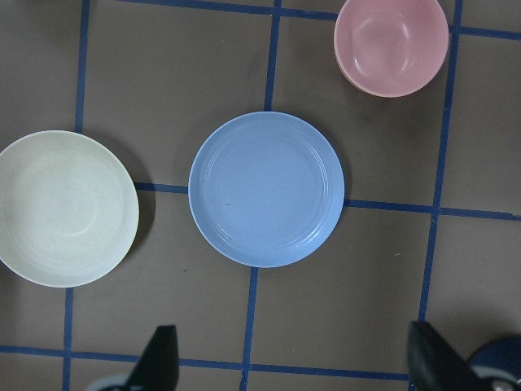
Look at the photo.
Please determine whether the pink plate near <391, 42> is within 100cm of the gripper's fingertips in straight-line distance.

Yes.

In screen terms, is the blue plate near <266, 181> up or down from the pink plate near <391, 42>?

Down.

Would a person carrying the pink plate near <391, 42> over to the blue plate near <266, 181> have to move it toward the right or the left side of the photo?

Left.

